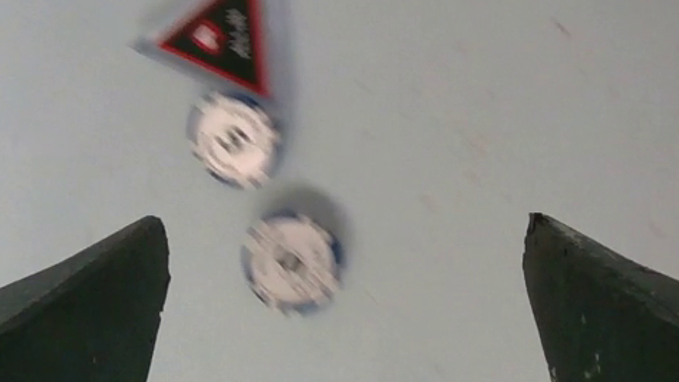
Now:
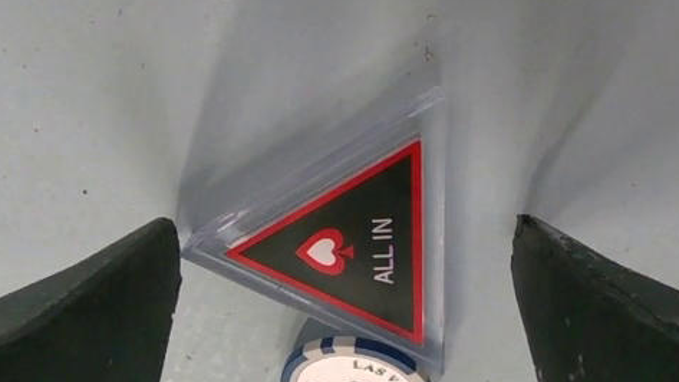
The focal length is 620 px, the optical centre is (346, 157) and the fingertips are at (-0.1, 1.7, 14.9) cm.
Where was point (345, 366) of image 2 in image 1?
[224, 115]
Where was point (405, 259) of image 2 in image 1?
[252, 41]
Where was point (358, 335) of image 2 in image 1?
[229, 91]
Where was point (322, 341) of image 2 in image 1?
[209, 99]
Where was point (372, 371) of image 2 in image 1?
[239, 116]
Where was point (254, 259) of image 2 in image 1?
[171, 45]
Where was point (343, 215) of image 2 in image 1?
[215, 13]
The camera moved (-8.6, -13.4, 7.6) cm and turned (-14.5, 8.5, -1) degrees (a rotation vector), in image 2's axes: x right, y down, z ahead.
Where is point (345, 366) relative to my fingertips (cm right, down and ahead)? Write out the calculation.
Same point in image 1: (224, 115)
Lens distortion: small
Corrected for the turn = (224, 115) rotated by (14.5, -8.5, 1) degrees = (117, -58)
Shift in y = -58 - 366 = -424 px
Pixels from centre = -58 - 157 = -215 px
Depth = (focal length * move down - pixels from centre * move ahead) / shift = (620 * (-13.4) - (-215) * 7.6) / (-424) = (-8308 - (-1634)) / (-424) = -6674 / (-424) = 15.7 cm
Right of the camera = (x - centre x) * depth / focal length = (345 - 346) * 15.7 / 620 = 0.0 cm
Down from the camera = (y - centre y) * depth / focal length = (366 - 157) * 15.7 / 620 = 5.3 cm
From the fingertips = (right, down, depth) - fingertips = (0.0, 5.3, 15.7) - (-0.1, 1.7, 14.9) = (0.1, 3.6, 0.8) cm
Would the fingertips close on that exact spot? no
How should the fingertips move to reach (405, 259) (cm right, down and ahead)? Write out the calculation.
Same point in image 1: (252, 41)
Lens distortion: small
Corrected for the turn = (252, 41) rotated by (14.5, -8.5, 1) degrees = (146, -144)
Shift in y = -144 - 259 = -403 px
Pixels from centre = -144 - 157 = -301 px
Depth = (focal length * move down - pixels from centre * move ahead) / shift = (620 * (-13.4) - (-301) * 7.6) / (-403) = (-8308 - (-2287.6)) / (-403) = -6020.4 / (-403) = 14.9 cm
Right of the camera = (x - centre x) * depth / focal length = (405 - 346) * 14.9 / 620 = 1.4 cm
Down from the camera = (y - centre y) * depth / focal length = (259 - 157) * 14.9 / 620 = 2.5 cm
From the fingertips = (right, down, depth) - fingertips = (1.4, 2.5, 14.9) - (-0.1, 1.7, 14.9) = (1.5, 0.8, 0.0) cm
Would the fingertips close on that exact spot? yes
